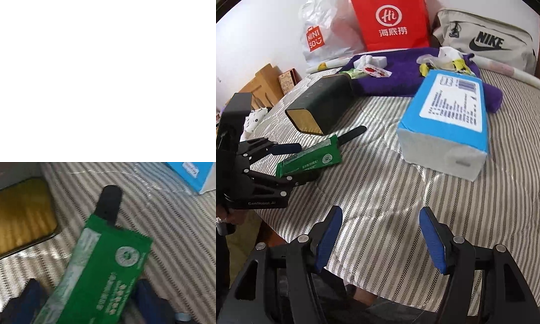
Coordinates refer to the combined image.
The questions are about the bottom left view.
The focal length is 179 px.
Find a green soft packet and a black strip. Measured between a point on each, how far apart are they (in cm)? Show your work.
Green soft packet: at (91, 292), depth ≈ 11.3 cm
Black strip: at (109, 202), depth ≈ 16.1 cm
Difference in the image plane ≈ 7.0 cm
Depth difference = 16.1 − 11.3 = 4.8 cm
Total distance = √(difference in the image plane² + depth difference²) = √(7.0² + 4.8²) = 8.5 cm
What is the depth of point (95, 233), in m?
0.134
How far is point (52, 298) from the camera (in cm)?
11.1
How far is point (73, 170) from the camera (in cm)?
19.1
